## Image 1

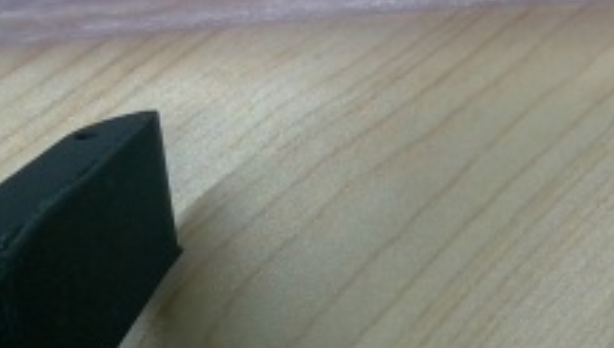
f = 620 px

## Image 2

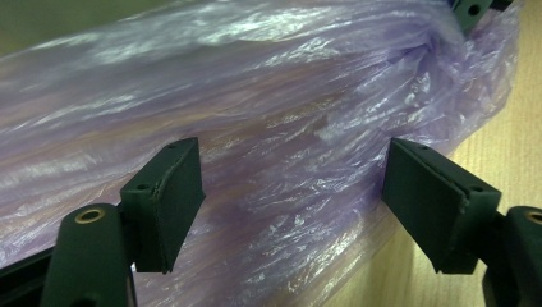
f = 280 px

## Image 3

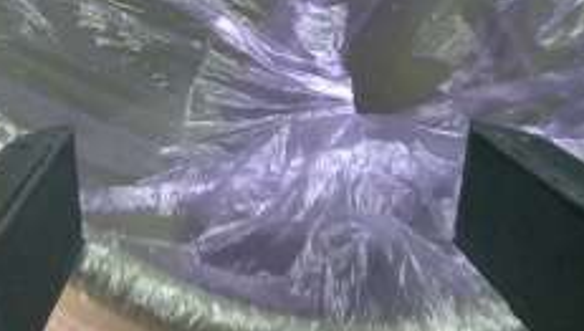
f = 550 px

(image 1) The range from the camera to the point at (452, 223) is 4 inches.
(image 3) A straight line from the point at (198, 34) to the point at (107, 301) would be 5 inches long.
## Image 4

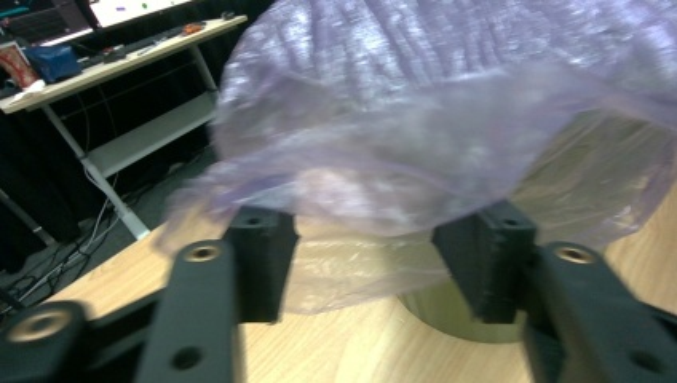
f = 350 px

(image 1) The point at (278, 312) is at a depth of 4 inches.
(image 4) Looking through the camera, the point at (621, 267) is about 11 inches away.
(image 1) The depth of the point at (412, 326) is 4 inches.
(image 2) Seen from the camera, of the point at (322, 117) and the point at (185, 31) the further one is the point at (185, 31).
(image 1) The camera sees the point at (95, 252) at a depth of 3 inches.
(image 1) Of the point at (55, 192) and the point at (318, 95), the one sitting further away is the point at (318, 95).
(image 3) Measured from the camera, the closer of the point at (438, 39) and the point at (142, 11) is the point at (142, 11).
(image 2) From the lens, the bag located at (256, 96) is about 4 inches away.
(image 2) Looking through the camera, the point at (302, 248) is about 3 inches away.
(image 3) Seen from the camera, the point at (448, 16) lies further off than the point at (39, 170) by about 6 inches.
